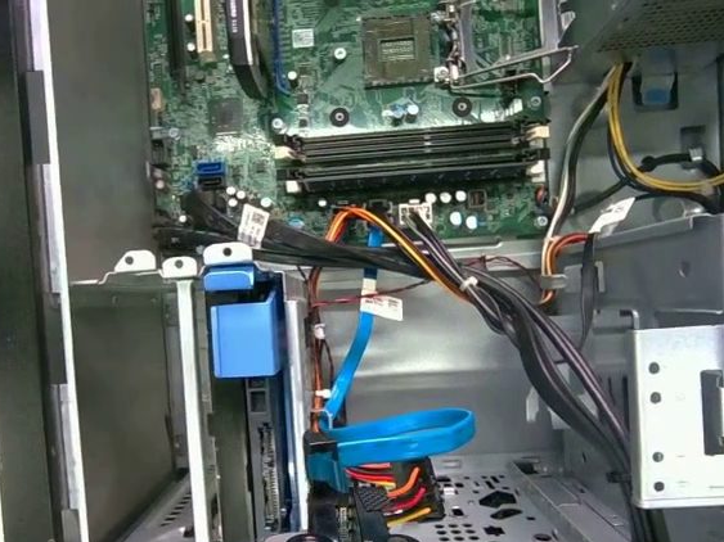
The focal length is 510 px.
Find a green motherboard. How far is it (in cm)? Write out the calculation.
Position in the image: (359, 69)
Edges: (151, 119), (545, 119)
Span in the image = 545 - 151 = 394 px
Actual span ≈ 24.5 cm
Distance = focal length · actual span / span in the image = 510 · 24.5 / 394 = 31.7 cm
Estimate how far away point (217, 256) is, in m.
0.181
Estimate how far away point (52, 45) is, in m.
0.201
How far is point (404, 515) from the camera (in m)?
0.178
